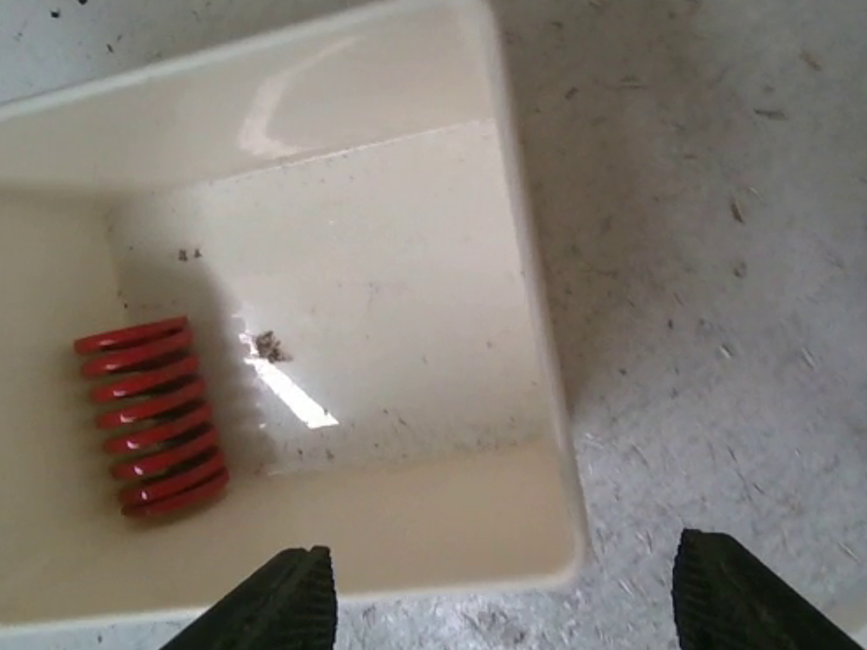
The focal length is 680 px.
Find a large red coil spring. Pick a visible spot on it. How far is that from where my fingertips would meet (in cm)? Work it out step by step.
Where the fingertips would meet: at (492, 573), depth: about 9.6 cm
Large red coil spring: at (172, 463), depth: about 18.6 cm
Ahead = object depth - fingertip depth = 18.6 - 9.6 = 9.0 cm
Right of the fingertips: about -8.7 cm
Down from the fingertips: about 0.1 cm
Distance = sqrt(ahead^2 + right^2 + down^2) = sqrt(9.0^2 + (-8.7)^2 + 0.1^2) = 12.5 cm
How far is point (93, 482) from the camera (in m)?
0.183
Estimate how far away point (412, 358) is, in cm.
19.2
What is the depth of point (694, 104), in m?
0.175
